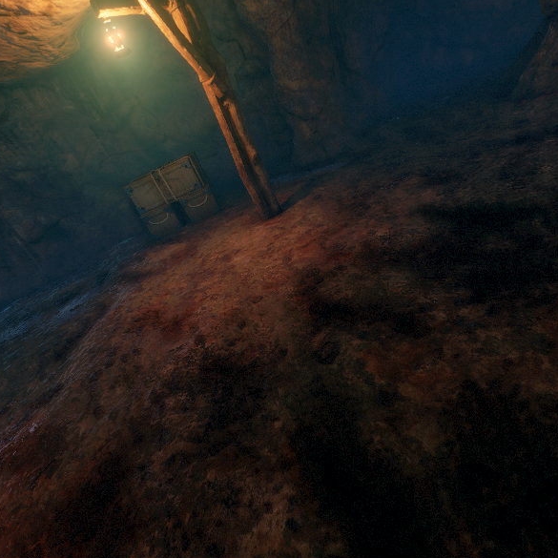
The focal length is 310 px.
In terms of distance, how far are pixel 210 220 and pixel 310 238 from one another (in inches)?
179

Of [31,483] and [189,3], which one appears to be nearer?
[31,483]

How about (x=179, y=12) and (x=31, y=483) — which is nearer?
(x=31, y=483)

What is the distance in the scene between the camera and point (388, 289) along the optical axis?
343 cm

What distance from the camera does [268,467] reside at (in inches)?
88.6

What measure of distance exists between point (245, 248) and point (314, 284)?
2.27 metres

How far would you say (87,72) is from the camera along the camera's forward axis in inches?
378

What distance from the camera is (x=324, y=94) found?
9215 mm

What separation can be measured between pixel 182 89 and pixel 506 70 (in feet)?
34.8

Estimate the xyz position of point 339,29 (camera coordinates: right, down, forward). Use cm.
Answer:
(196, -812, 1021)

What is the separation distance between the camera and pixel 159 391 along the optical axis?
3.42 meters

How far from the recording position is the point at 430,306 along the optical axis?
2.93m

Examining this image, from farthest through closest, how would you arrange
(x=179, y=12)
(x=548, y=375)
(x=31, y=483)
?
(x=179, y=12) → (x=31, y=483) → (x=548, y=375)

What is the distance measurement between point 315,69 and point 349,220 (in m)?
6.13

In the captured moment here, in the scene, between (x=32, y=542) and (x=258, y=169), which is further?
(x=258, y=169)

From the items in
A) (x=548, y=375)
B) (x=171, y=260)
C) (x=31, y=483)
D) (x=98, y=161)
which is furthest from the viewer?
(x=98, y=161)

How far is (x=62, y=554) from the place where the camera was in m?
2.32

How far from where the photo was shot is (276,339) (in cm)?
351

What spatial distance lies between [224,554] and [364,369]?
64.0 inches

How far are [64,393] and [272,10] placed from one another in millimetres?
9648

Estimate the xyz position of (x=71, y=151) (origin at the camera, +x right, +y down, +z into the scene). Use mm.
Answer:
(-7555, -4625, 11221)

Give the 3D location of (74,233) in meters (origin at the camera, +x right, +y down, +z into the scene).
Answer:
(-7.52, -1.67, 11.28)

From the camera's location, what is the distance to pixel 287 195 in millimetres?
8104
